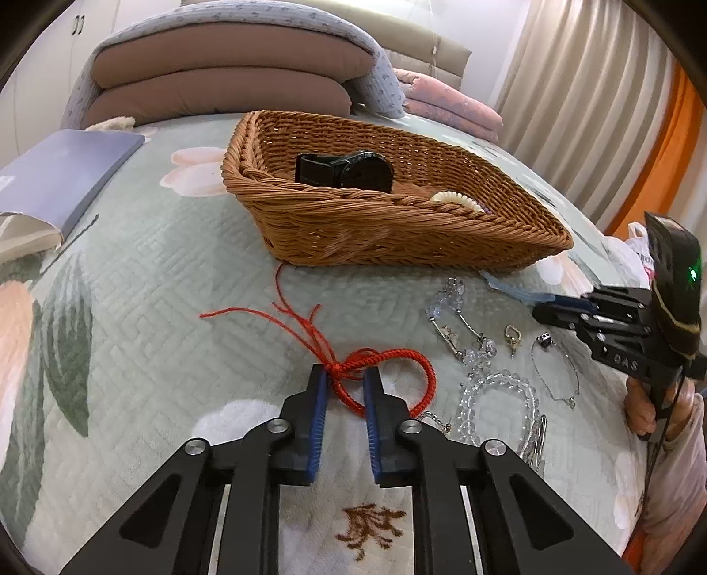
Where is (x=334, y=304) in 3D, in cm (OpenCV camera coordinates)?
(-0.8, 0.1, 15.3)

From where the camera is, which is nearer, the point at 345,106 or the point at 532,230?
the point at 532,230

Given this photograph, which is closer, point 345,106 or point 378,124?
point 345,106

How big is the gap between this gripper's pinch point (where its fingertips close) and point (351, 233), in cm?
7.0

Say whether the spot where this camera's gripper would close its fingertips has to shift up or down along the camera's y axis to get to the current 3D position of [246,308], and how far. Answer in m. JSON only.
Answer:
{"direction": "up", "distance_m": 0.032}

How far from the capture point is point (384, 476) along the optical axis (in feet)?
0.215

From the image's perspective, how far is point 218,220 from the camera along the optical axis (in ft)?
0.588

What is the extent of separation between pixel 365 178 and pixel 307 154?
5.3cm

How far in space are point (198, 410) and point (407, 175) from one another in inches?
11.44

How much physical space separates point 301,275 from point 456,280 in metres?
0.115

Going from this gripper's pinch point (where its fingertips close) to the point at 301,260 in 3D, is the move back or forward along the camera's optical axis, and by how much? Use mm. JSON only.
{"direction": "forward", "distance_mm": 25}

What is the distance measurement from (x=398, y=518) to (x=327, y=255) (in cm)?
13.9

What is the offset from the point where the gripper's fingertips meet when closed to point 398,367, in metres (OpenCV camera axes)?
(0.026, -0.001, 0.006)

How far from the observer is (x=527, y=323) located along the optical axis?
18.8 cm

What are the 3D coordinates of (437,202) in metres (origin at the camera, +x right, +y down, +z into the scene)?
(0.045, -0.050, 0.126)

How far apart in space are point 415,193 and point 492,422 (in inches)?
8.97

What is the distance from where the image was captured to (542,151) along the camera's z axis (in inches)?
51.79

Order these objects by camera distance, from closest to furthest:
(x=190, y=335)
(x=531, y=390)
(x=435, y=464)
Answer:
(x=435, y=464) → (x=190, y=335) → (x=531, y=390)

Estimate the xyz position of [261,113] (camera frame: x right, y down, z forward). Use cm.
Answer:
(-7.9, -17.2, 19.5)

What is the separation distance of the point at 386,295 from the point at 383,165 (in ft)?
0.290

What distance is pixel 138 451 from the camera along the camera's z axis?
7.6 centimetres

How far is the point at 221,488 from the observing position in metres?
0.063

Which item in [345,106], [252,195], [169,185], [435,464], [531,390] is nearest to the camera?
[435,464]

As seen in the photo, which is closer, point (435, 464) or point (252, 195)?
point (435, 464)

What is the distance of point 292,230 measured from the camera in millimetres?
127

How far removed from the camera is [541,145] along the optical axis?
4.277 feet

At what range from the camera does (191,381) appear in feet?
0.345
